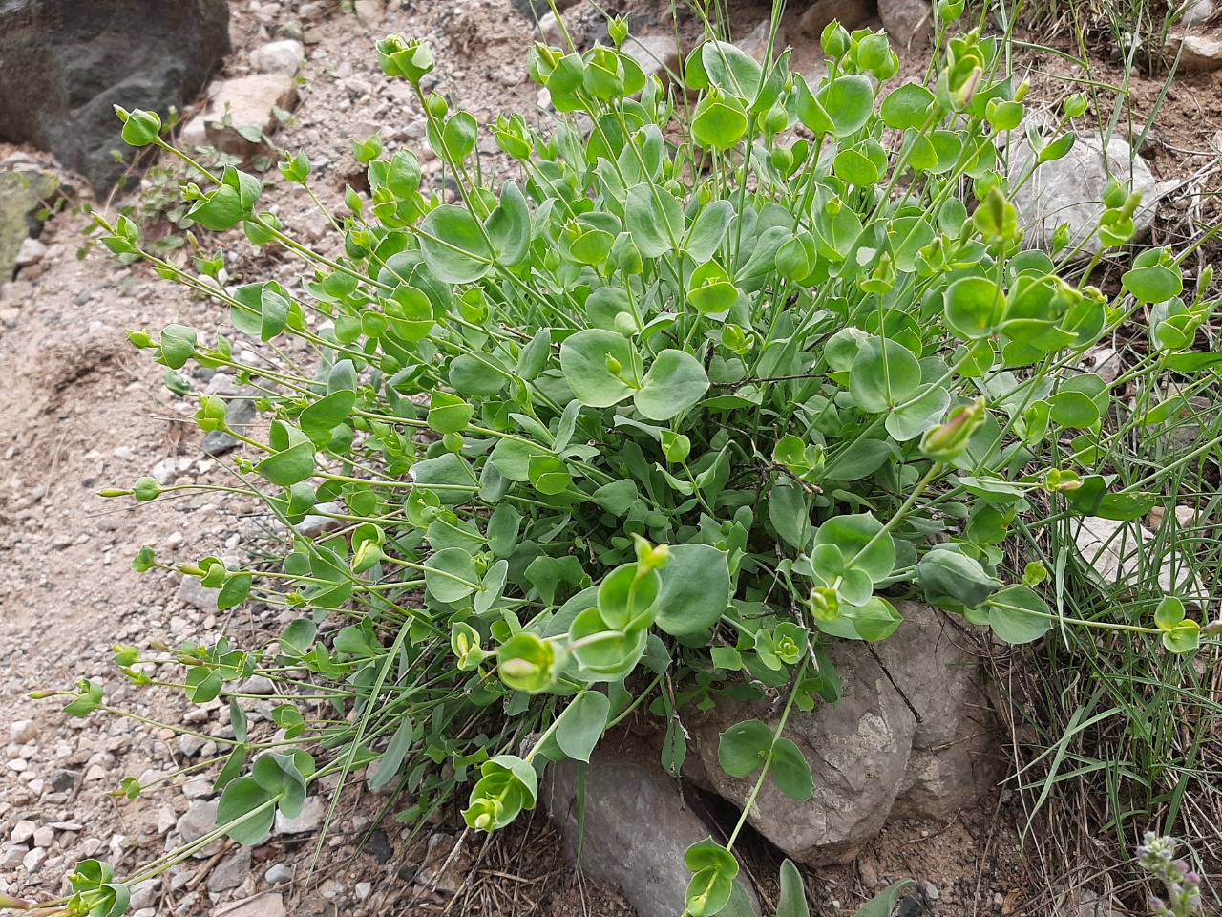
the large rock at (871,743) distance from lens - 632 mm.
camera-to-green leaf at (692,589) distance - 463 mm.
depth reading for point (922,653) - 662 mm.
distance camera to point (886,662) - 654 mm.
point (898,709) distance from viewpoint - 646 mm.
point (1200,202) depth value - 781 mm.
